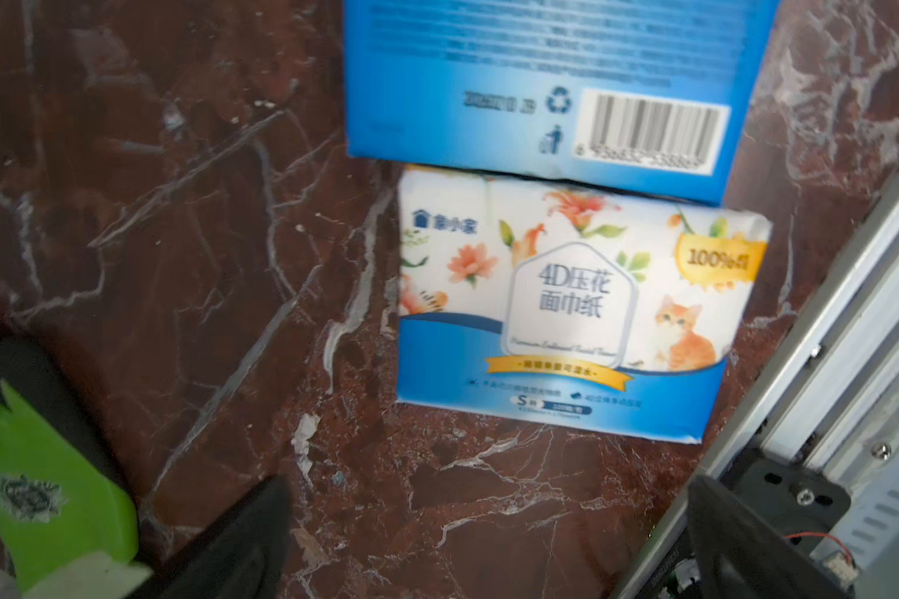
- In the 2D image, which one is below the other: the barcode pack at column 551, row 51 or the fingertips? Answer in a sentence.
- The fingertips appear below the barcode pack at column 551, row 51 in the 2D image.
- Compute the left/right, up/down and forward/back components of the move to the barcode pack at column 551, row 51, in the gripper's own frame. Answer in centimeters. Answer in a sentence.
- It's 1.8 cm right, 9.1 cm up and 7.1 cm forward in the gripper's frame.
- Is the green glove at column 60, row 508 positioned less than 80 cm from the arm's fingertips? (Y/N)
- Y
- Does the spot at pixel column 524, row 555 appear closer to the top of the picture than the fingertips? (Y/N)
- N.
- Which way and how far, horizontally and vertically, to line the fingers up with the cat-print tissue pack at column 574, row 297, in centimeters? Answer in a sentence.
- That's 2.9 cm right and 1.8 cm up.
